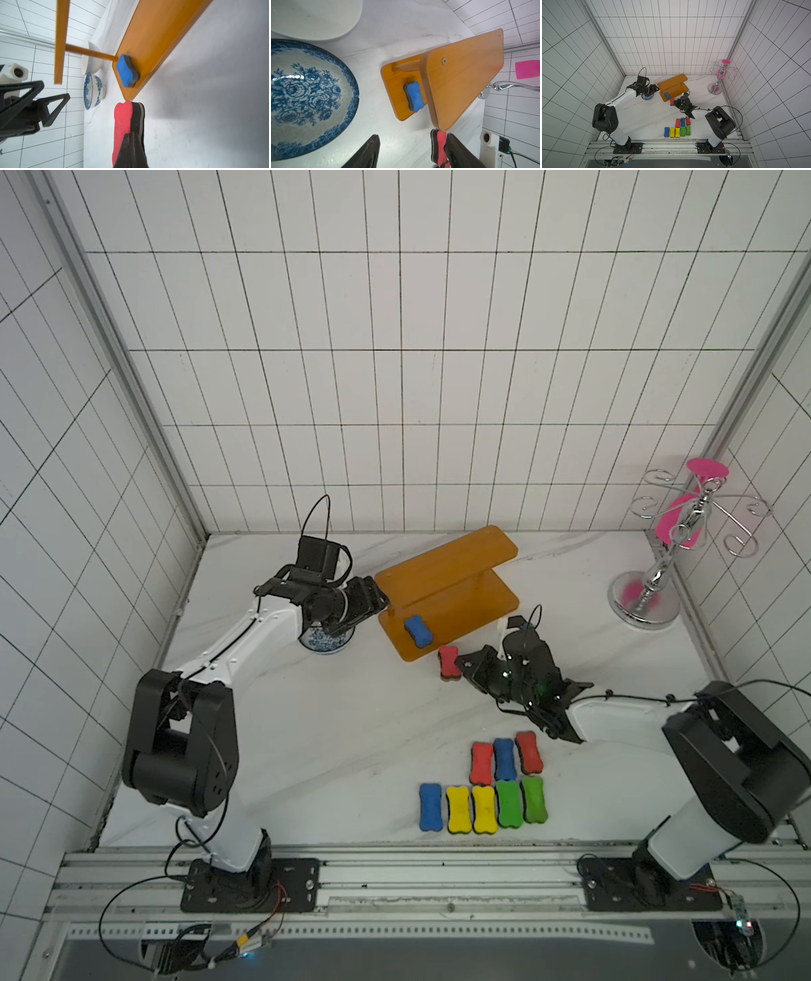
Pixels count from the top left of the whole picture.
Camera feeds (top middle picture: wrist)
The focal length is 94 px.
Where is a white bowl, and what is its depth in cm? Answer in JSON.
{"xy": [314, 19], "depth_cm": 14.6}
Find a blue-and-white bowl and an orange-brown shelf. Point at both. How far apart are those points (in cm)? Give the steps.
Blue-and-white bowl: pixel (307, 94), depth ≈ 13.9 cm
Orange-brown shelf: pixel (460, 79), depth ≈ 13.2 cm
Offset in the image plane ≈ 22.3 cm
Depth offset = 13.9 - 13.2 = 0.7 cm
Distance = √(offset in the image plane² + depth offset²) = √(22.3² + 0.7²) = 22.3 cm
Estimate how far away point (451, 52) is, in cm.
11.7
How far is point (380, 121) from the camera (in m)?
0.213
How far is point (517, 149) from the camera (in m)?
0.504
